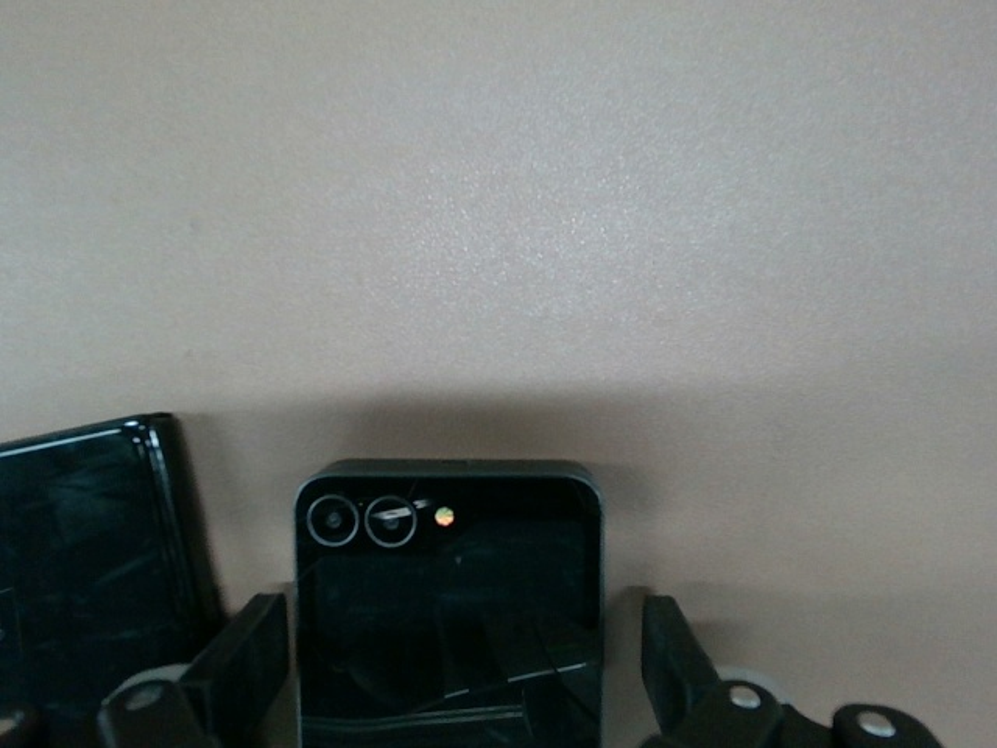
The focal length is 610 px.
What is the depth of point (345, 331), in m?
0.147
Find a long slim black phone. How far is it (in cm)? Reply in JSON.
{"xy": [452, 575], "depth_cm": 13.5}
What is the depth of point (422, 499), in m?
0.133
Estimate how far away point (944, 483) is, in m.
0.146
